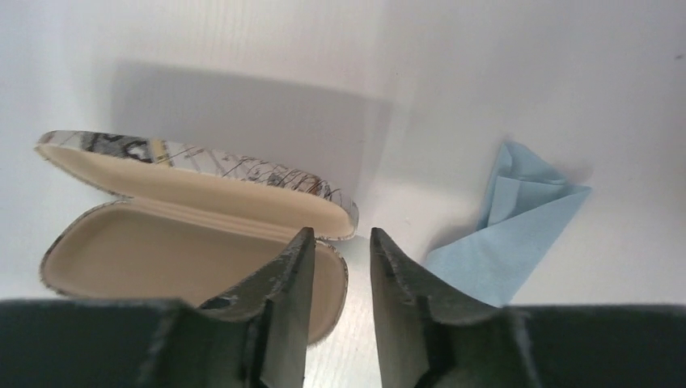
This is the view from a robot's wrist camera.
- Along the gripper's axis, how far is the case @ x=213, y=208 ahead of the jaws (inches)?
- Approx. 1.1 inches
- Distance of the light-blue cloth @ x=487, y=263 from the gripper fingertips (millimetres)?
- Approx. 74 millimetres
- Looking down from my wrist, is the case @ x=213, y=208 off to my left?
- Yes
